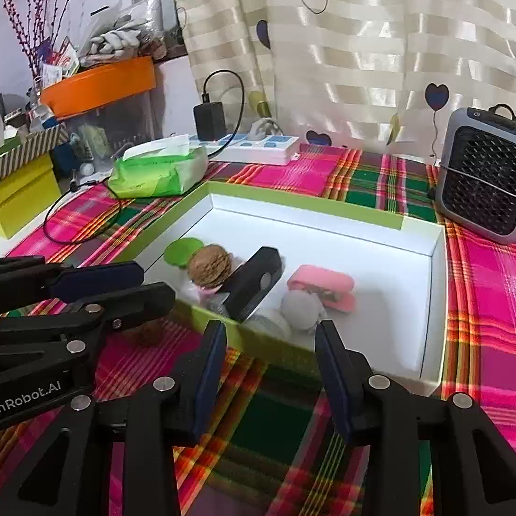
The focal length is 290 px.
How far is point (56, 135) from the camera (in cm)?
37.3
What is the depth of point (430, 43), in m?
0.267
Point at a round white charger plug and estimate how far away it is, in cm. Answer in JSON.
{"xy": [301, 308], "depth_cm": 17.2}
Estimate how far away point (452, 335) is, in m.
0.170
